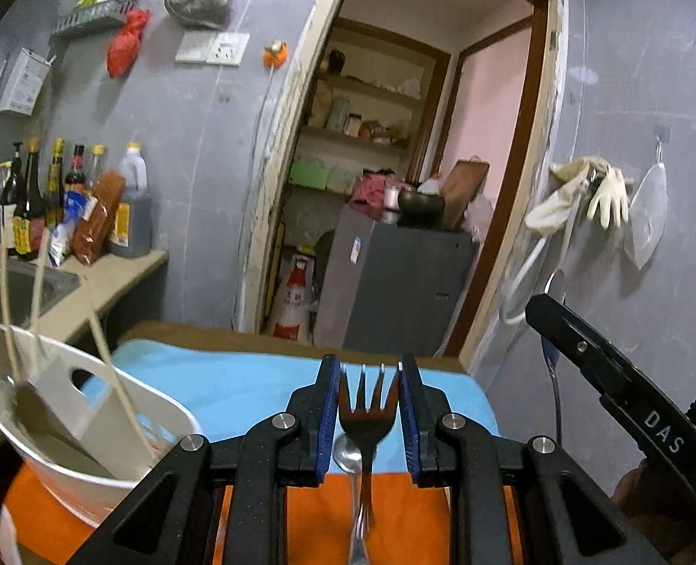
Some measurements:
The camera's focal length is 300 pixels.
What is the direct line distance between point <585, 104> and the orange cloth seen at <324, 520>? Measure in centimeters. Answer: Between point <585, 104> and the orange cloth seen at <324, 520>, the distance is 120 centimeters.
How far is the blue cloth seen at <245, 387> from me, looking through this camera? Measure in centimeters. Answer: The depth at the blue cloth seen at <245, 387> is 30 centimeters.
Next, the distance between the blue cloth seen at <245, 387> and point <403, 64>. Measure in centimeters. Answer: In the real scene, the blue cloth seen at <245, 387> and point <403, 64> are separated by 225 centimeters, point to point.
